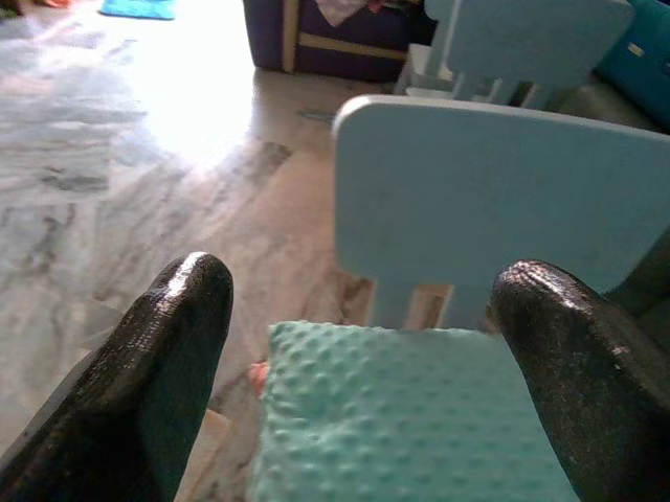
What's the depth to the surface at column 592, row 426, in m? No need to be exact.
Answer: About 0.07 meters from the camera.
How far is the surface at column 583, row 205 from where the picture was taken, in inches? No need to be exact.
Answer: Roughly 17 inches.
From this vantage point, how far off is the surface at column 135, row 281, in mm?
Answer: 994 millimeters or so.
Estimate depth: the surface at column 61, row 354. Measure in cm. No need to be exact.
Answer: 85 centimeters.
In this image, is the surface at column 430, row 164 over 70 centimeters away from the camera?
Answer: No
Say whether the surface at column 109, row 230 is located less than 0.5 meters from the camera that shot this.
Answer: No
